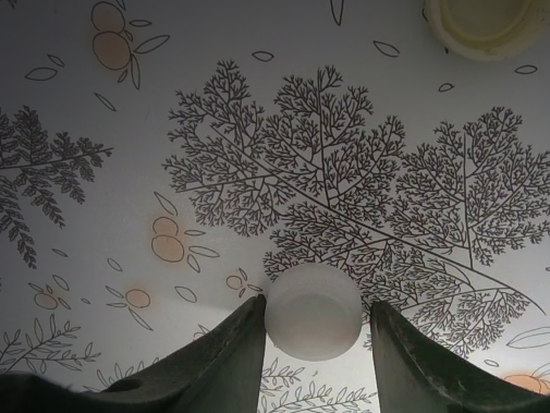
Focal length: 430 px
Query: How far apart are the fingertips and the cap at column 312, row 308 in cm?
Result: 1.5 centimeters.
